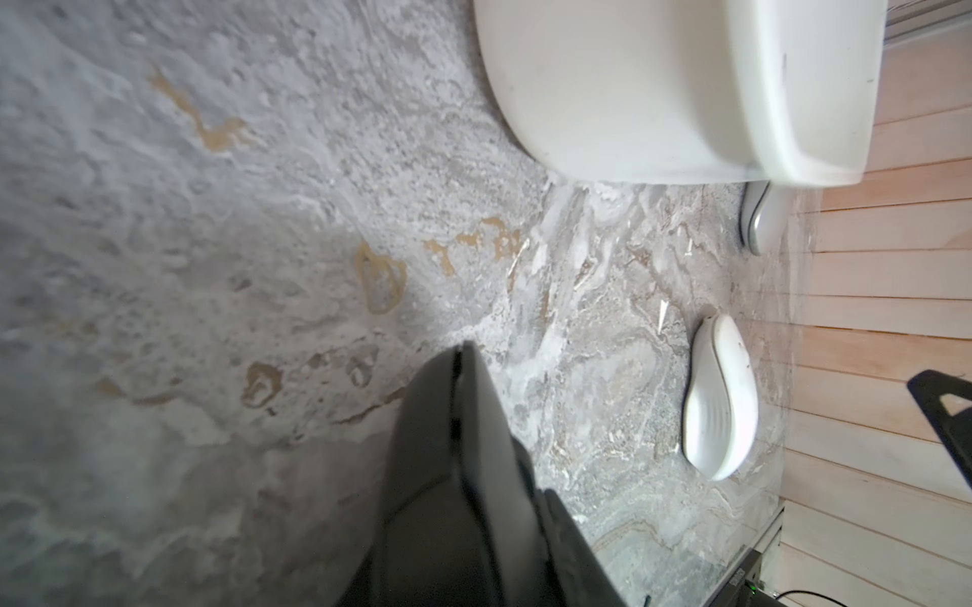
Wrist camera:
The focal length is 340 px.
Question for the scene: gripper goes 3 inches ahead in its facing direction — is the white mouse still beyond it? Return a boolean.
true
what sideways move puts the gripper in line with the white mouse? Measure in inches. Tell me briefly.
Something like 6.0 inches right.
